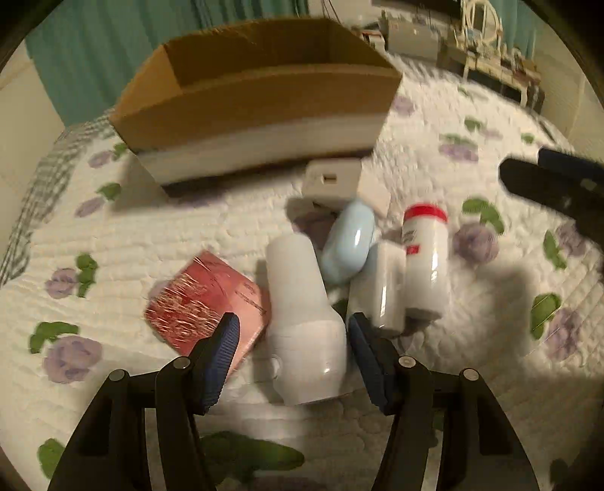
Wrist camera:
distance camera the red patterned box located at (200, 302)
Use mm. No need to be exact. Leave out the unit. 135
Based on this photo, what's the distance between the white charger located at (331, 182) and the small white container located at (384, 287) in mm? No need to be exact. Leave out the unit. 78
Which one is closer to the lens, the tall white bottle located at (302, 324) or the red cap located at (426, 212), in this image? tall white bottle
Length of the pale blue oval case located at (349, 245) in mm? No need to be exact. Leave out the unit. 55
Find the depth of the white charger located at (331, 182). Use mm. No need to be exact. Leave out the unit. 150
